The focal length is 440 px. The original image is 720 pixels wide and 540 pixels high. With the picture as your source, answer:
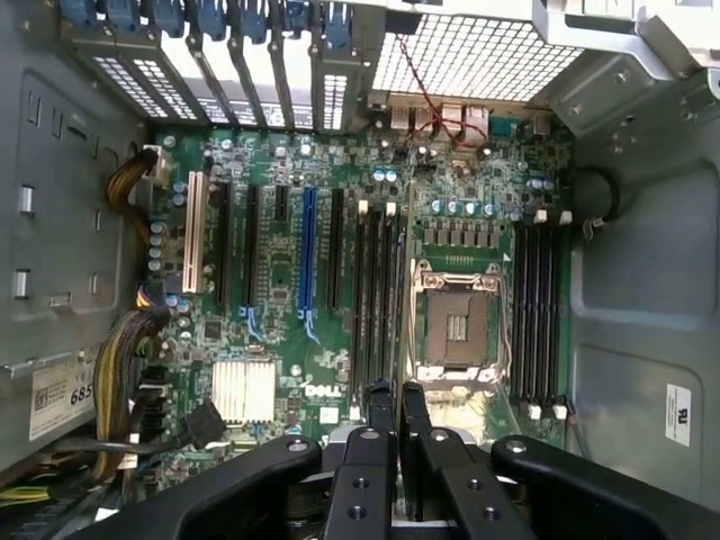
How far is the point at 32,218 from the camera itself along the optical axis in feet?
0.667

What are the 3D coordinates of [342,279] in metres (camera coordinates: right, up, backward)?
(-0.012, -0.003, -0.333)

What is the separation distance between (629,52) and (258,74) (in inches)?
7.59

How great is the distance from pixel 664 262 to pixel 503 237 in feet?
0.374

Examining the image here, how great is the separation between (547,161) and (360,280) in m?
0.177

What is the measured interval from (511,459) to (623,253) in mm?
248

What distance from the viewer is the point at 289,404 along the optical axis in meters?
0.326

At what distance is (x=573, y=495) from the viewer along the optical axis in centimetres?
8.8

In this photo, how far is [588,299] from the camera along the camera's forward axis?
0.331 metres

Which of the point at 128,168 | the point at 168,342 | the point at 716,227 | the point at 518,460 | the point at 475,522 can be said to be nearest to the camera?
the point at 475,522

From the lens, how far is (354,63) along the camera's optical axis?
22.9 centimetres

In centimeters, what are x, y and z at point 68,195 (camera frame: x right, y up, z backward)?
(-15.4, 4.2, -23.2)

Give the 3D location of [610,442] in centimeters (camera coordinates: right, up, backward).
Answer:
(16.9, -11.3, -29.4)

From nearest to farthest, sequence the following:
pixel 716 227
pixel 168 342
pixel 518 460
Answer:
pixel 518 460
pixel 716 227
pixel 168 342

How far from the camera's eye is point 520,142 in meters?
0.348

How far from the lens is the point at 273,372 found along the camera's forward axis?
0.322 meters

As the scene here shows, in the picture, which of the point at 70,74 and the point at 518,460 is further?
the point at 70,74

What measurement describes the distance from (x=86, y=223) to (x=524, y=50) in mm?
265

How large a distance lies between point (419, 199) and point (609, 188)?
0.436 ft

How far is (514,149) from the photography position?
349 mm

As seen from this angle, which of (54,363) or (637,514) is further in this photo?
(54,363)

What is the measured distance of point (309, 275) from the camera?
323 mm

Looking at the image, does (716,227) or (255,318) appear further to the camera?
(255,318)
